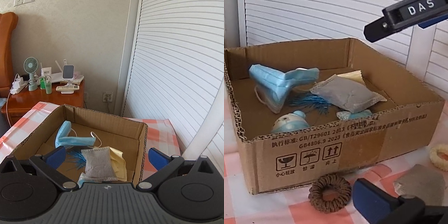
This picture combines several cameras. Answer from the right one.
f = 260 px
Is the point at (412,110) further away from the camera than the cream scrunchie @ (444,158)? Nope.
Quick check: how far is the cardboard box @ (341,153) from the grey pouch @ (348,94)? Around 110 mm.
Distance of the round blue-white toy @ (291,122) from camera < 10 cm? Nope.
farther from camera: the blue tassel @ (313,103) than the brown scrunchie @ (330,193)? Yep.
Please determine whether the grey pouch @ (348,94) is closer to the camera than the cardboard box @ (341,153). Nope.
